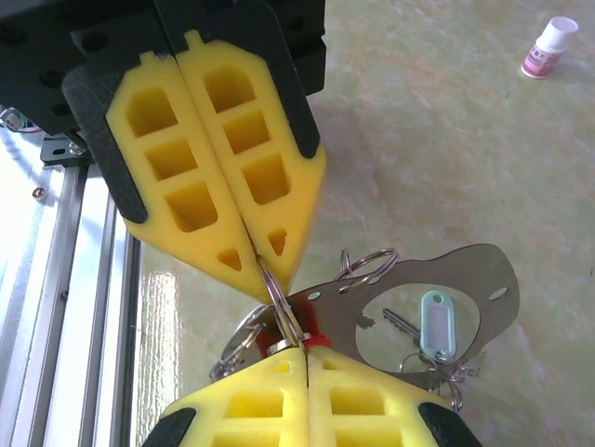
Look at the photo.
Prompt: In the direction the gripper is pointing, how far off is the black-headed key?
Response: No black-headed key in view, so I can't say.

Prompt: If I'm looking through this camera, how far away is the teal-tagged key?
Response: 248 mm

